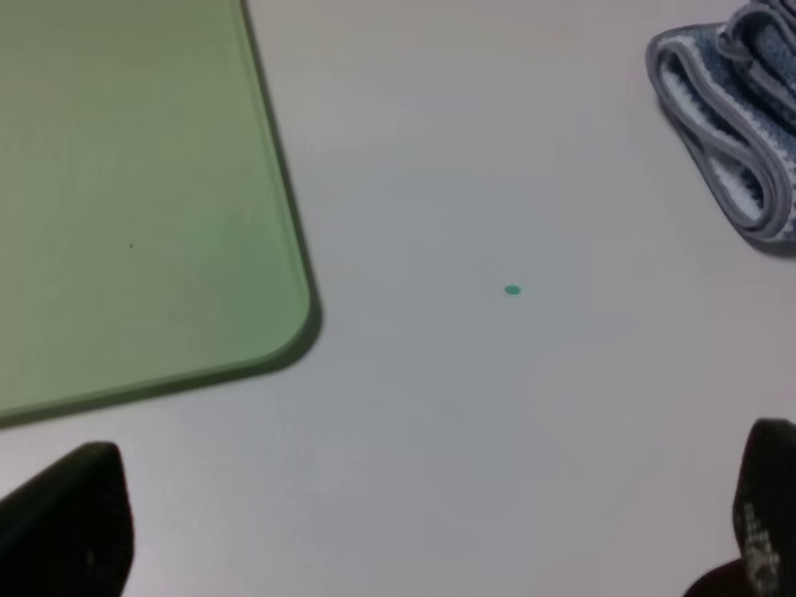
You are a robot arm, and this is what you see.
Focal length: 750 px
When the green tray at (153, 274) is dragged toward the photo's centre, which side of it leads, left or right?
Options: right | left
right

Suppose the picture is rotated 270 degrees counterclockwise. Is the towel at (723, 77) then in the top or bottom half?
Options: top | bottom
bottom

